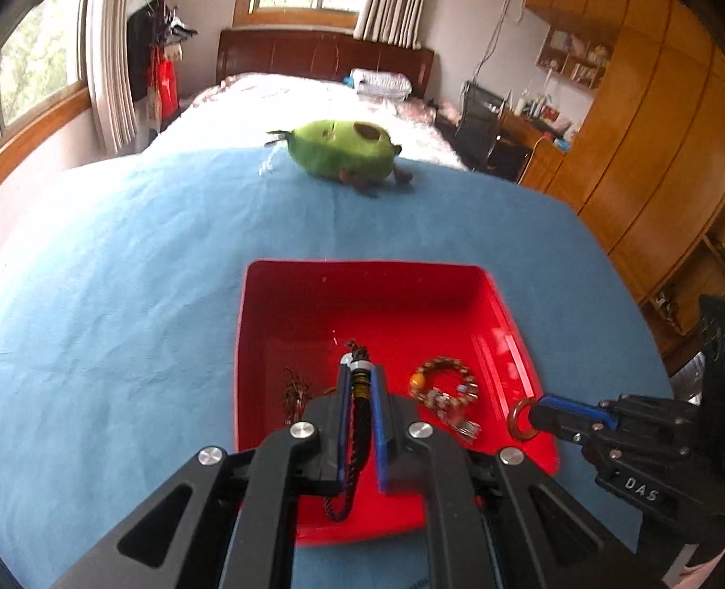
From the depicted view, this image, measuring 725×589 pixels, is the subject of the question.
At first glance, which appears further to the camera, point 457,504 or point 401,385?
point 401,385

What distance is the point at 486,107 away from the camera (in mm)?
1651

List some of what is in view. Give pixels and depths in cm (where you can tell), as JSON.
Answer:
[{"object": "black braided cord", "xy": [357, 444]}, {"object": "green plush toy", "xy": [345, 150], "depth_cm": 41.6}, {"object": "beaded bracelet", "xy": [443, 382]}, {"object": "red box", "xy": [388, 275], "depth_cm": 28.9}, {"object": "brown ring", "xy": [520, 420]}]

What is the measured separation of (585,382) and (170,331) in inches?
20.28

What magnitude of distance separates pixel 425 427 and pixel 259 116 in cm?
177.5

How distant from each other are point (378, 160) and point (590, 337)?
0.445 metres

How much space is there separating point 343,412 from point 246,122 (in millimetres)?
1666

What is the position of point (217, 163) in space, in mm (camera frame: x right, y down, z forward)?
(-264, -242, 459)

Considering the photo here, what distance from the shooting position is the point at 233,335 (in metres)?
0.268

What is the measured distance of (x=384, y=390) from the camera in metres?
0.098

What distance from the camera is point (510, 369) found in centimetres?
25.8

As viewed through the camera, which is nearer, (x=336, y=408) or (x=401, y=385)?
(x=336, y=408)

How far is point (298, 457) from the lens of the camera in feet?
0.224

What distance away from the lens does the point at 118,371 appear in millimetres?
212

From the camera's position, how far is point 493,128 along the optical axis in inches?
69.20

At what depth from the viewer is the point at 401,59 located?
1.911 meters

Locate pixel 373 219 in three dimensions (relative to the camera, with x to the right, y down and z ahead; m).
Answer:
(0.016, -0.107, 0.418)

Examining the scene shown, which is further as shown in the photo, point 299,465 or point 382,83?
point 382,83
